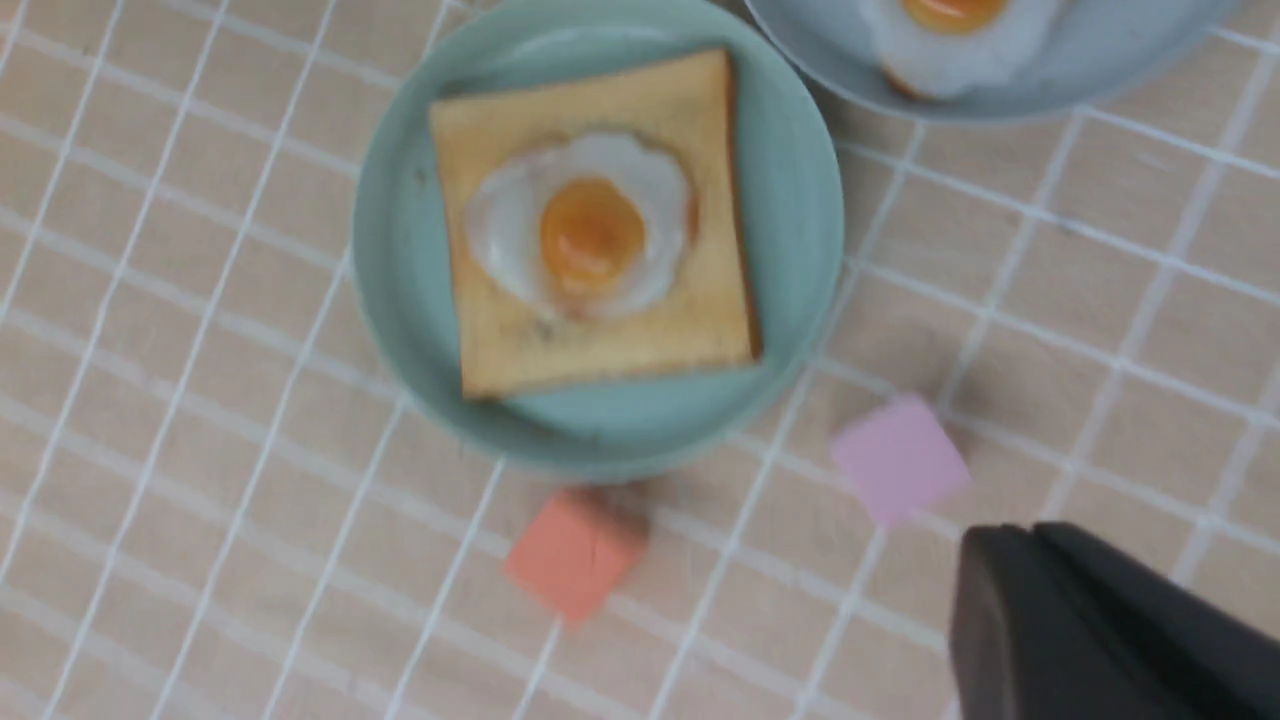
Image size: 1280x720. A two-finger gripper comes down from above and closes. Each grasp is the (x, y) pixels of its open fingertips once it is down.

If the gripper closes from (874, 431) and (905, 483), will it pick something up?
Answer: No

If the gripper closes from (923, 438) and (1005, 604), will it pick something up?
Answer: No

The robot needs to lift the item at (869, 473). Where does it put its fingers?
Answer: [[825, 497], [964, 413]]

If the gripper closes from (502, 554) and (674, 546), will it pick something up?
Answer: Yes

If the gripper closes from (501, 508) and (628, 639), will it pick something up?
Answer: Yes

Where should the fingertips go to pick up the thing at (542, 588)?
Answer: [[528, 498], [646, 597]]

